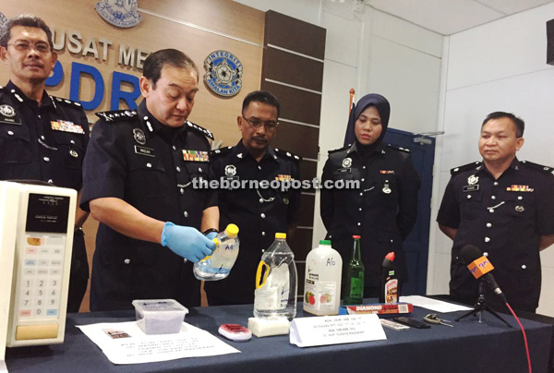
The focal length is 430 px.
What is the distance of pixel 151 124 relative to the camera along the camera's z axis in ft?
5.48

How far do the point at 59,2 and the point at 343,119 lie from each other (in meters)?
2.44

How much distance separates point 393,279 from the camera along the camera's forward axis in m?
1.57

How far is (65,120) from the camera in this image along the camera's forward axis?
2.08m

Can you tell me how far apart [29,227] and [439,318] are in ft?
4.33

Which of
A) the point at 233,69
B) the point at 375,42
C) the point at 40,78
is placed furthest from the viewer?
the point at 375,42

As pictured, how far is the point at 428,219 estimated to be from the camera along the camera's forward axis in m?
4.67

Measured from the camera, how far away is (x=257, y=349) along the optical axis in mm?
1053

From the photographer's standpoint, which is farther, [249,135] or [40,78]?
[249,135]

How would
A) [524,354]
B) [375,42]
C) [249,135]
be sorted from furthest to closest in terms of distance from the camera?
[375,42], [249,135], [524,354]

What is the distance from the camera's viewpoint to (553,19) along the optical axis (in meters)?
3.47

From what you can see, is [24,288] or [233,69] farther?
[233,69]

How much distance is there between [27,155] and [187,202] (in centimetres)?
80

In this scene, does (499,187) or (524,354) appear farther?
(499,187)

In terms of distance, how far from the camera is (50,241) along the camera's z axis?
36.4 inches

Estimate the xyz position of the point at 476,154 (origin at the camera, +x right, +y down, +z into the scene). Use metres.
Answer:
(1.96, -0.31, 4.25)

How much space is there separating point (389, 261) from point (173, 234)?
783 millimetres

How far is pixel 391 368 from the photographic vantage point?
1197mm

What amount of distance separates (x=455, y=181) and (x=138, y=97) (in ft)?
7.31

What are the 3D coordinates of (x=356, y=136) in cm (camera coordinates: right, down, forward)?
(48, -30, 262)

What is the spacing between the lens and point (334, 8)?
3.99 metres

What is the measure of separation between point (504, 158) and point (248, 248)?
1661 mm

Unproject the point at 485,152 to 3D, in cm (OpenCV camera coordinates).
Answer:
(127, -21, 266)
